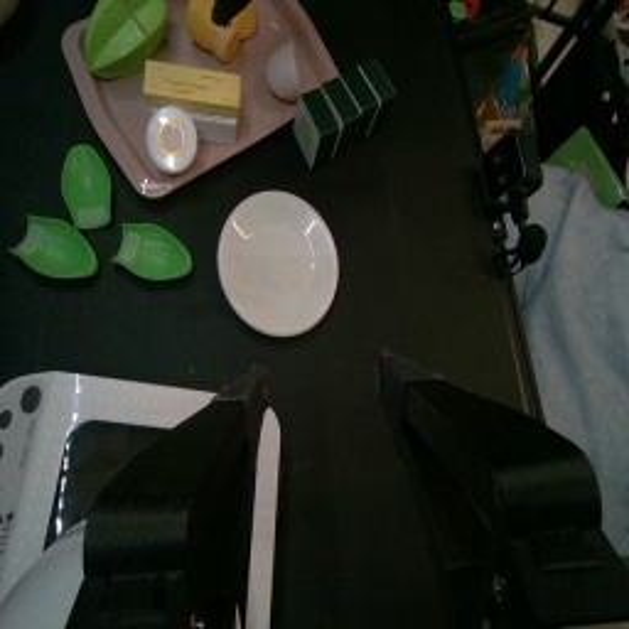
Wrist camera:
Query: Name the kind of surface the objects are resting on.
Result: A dark, black tabletop.
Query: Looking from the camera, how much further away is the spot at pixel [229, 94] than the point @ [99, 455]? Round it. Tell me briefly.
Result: Depth difference is 7 centimetres.
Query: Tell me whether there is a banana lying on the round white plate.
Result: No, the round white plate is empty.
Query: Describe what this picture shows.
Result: A black two-fingered gripper reaches over a dark table holding an empty white plate, three green scoop-shaped pieces, a pinkish tray of toy food-like items, dark green blocks and a white-framed object.
